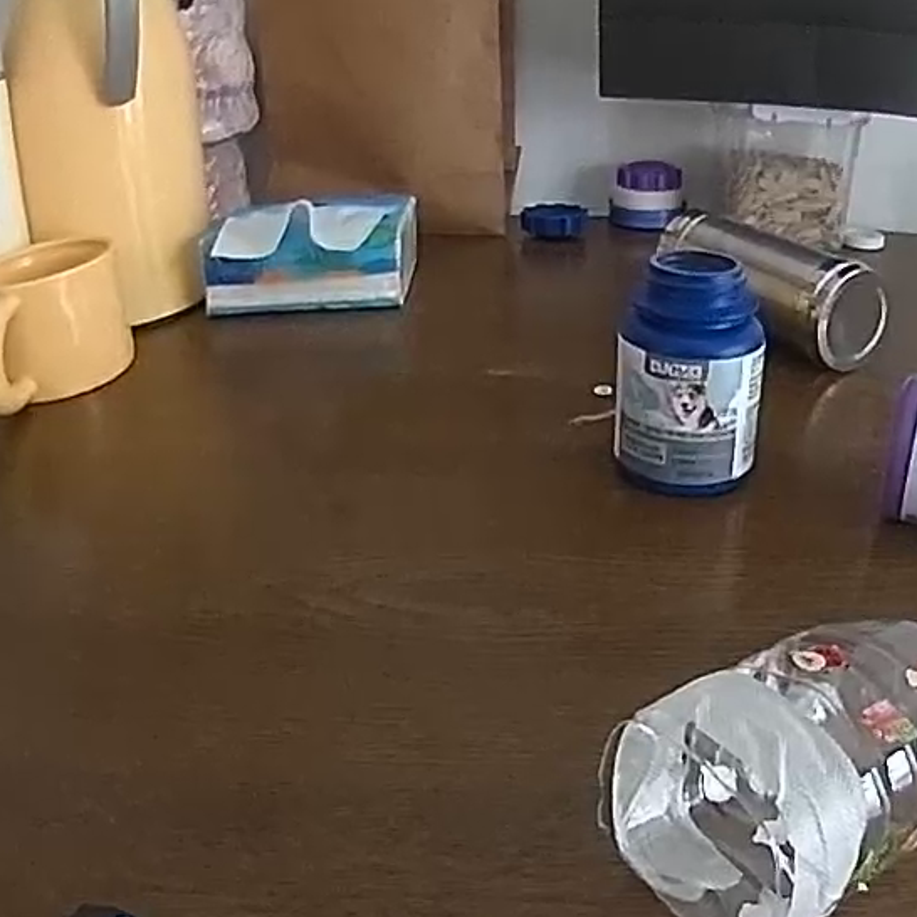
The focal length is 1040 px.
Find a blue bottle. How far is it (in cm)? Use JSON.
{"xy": [689, 380], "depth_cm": 41.4}
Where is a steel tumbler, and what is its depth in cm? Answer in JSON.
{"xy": [795, 288], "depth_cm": 55.1}
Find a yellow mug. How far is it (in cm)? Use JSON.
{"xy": [47, 324], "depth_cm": 50.6}
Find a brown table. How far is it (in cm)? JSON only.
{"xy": [266, 623], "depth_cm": 37.2}
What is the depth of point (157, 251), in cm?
60.0
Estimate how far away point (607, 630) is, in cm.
37.2
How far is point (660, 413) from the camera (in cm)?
42.6
